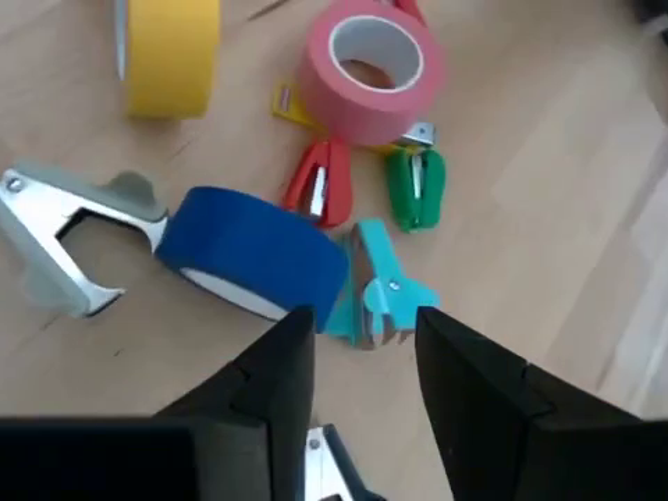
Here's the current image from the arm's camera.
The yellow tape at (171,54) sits 133 millimetres from the camera.
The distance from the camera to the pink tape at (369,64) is 226 millimetres.
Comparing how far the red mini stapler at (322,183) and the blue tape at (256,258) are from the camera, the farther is the red mini stapler.
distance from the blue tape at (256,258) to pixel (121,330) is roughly 69 millimetres
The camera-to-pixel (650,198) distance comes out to 337 millimetres.
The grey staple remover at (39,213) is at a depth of 143 millimetres.
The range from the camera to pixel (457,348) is 81 millimetres.
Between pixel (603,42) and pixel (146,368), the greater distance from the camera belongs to pixel (603,42).
